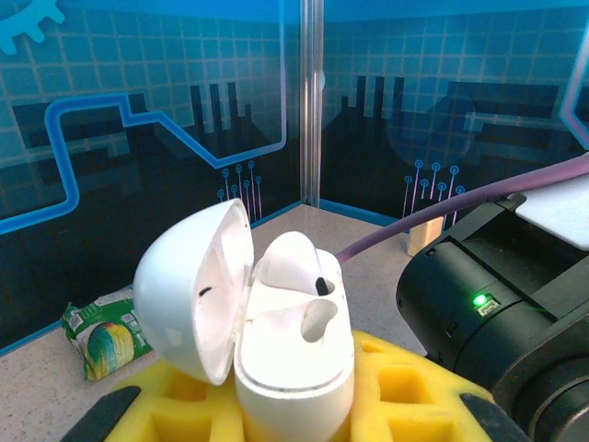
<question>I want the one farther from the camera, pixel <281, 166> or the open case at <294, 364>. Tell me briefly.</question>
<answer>Farther: pixel <281, 166></answer>
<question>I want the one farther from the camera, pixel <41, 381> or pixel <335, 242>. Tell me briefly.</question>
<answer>Farther: pixel <335, 242></answer>
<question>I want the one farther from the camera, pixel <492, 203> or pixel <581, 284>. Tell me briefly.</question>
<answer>Farther: pixel <492, 203></answer>
